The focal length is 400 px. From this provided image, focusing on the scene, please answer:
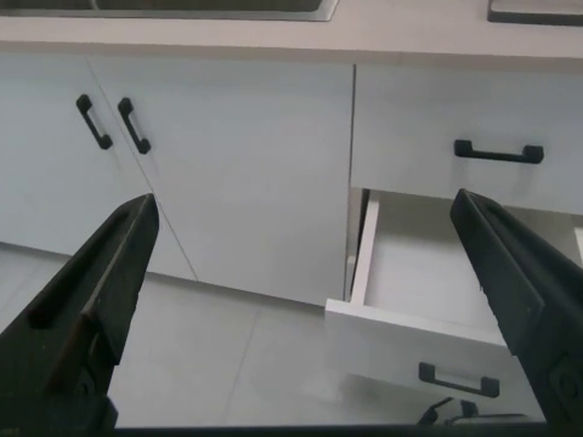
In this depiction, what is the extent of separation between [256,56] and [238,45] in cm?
2.6

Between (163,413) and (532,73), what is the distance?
1011 millimetres

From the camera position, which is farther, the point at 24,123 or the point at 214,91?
the point at 24,123

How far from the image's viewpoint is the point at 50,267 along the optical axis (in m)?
1.260

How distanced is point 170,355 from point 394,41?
0.933 meters

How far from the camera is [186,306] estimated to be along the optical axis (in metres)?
1.141

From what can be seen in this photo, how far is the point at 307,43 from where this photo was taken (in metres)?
0.483

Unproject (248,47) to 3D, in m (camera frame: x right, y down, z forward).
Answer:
(-0.054, -0.209, 0.490)

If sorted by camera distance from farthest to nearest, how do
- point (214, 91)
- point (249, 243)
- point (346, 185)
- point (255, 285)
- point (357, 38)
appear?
1. point (255, 285)
2. point (249, 243)
3. point (346, 185)
4. point (214, 91)
5. point (357, 38)

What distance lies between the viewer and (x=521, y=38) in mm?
455

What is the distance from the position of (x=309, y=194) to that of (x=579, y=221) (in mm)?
414

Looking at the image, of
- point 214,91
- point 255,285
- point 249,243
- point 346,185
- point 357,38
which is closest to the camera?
point 357,38

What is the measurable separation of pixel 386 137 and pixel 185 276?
2.263 feet

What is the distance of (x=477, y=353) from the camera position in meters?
0.512

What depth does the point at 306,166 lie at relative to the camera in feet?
2.113

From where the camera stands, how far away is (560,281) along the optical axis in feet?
0.311

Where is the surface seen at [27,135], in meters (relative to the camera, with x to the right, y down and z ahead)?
(-0.512, -0.161, 0.755)

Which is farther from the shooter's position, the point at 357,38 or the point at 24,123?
the point at 24,123

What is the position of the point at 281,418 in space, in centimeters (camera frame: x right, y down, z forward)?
(-2.7, 47.5, 94.7)

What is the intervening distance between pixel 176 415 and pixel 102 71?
2.627 ft

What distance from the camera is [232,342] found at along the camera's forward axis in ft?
3.510

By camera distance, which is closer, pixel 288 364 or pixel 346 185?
pixel 346 185

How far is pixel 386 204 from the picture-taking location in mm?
845
